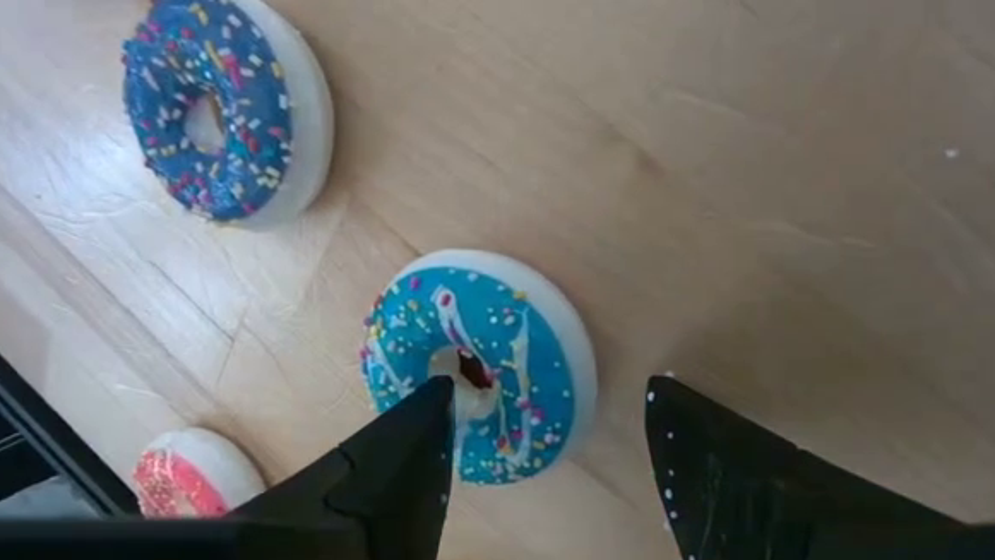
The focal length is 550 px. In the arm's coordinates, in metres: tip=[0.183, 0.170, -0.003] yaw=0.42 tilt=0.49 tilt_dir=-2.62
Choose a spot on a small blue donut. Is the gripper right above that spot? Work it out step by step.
Small blue donut: pixel (199, 53)
Where the gripper would land: (564, 400)
Error right in the picture ≈ -0.072 m
Error up in the picture ≈ 0.063 m
Picture right, in the arm's axes = (cos(yaw), sin(yaw)) = (cos(0.42), sin(0.42)) = (0.913, 0.408)
Picture up, in the arm's axes = (-sin(yaw), cos(yaw)) = (-0.408, 0.913)
Move = error right · picture right + error up · picture up = -0.072 · (0.913, 0.408) + 0.063 · (-0.408, 0.913) = (-0.091, 0.028) m
New position = tip + move = (0.183, 0.170) + (-0.091, 0.028) = (0.092, 0.198) m
Distance to move = √((-0.091)² + 0.028²) = 0.095 m
Lined up (within 0.02 m)? 0.095 ≥ 0.02, so no
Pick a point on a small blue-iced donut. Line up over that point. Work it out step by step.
Small blue-iced donut: pixel (473, 322)
Where the gripper would land: (564, 400)
Error right in the picture ≈ -0.012 m
Error up in the picture ≈ 0.019 m
Picture right, in the arm's axes = (cos(yaw), sin(yaw)) = (cos(0.42), sin(0.42)) = (0.913, 0.408)
Picture up, in the arm's axes = (-sin(yaw), cos(yaw)) = (-0.408, 0.913)
Move = error right · picture right + error up · picture up = -0.012 · (0.913, 0.408) + 0.019 · (-0.408, 0.913) = (-0.019, 0.012) m
New position = tip + move = (0.183, 0.170) + (-0.019, 0.012) = (0.164, 0.182) m
Distance to move = √((-0.019)² + 0.012²) = 0.022 m
Lined up to begin with (within 0.02 m)? 0.022 ≥ 0.02, so no
